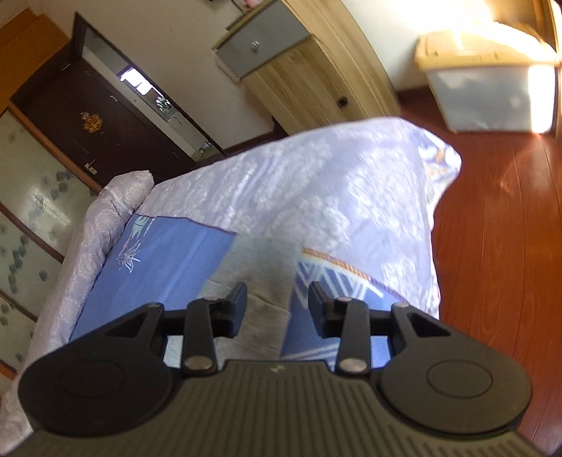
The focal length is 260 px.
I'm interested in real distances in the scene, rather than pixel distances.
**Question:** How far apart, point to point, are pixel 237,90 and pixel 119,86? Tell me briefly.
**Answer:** ~1766 mm

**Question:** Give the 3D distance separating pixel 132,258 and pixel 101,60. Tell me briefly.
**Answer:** It comes to 2977 mm.

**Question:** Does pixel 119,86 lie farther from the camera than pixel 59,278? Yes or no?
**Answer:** yes

